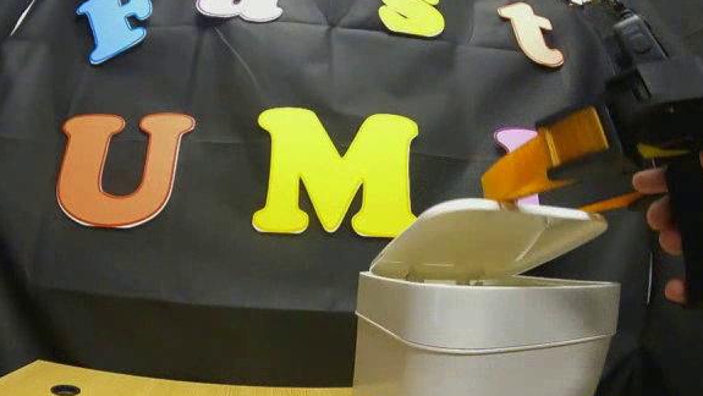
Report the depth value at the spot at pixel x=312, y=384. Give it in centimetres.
The scene depth at the spot at pixel x=312, y=384 is 62.8 centimetres.
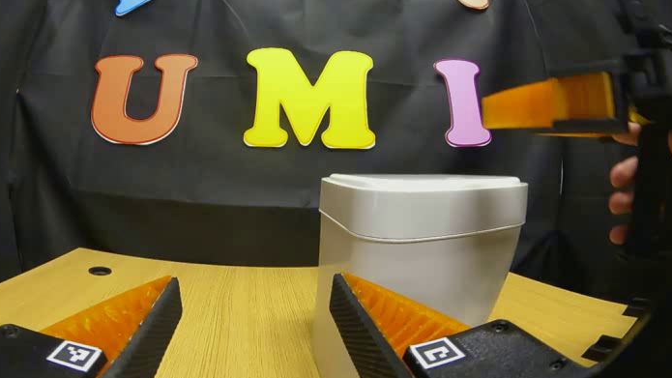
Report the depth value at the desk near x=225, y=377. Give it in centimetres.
The scene depth at the desk near x=225, y=377 is 28.3 centimetres.
